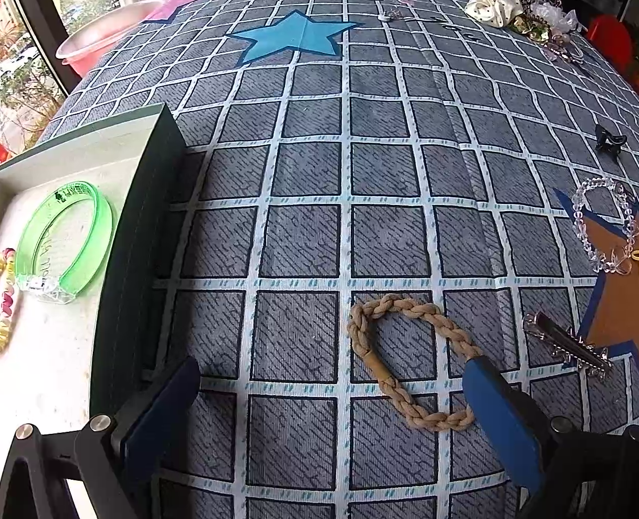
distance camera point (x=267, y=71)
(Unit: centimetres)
From the lens, point (x=267, y=71) is about 20.1 cm away.

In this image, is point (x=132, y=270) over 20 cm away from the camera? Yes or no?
No.

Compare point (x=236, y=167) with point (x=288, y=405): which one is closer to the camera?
Out of point (x=236, y=167) and point (x=288, y=405), closest to the camera is point (x=288, y=405).

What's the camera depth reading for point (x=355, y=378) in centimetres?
In camera coordinates, point (x=355, y=378) has a depth of 11.4 cm.

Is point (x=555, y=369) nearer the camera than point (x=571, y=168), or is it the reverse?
Of point (x=555, y=369) and point (x=571, y=168), the camera is closer to point (x=555, y=369).

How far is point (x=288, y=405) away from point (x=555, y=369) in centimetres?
Measured point to point, point (x=288, y=405) and point (x=555, y=369) are 11.9 cm apart.

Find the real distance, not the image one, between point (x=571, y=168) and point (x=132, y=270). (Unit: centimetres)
Measured point to point, point (x=571, y=168) and point (x=132, y=270) are 26.4 cm apart.

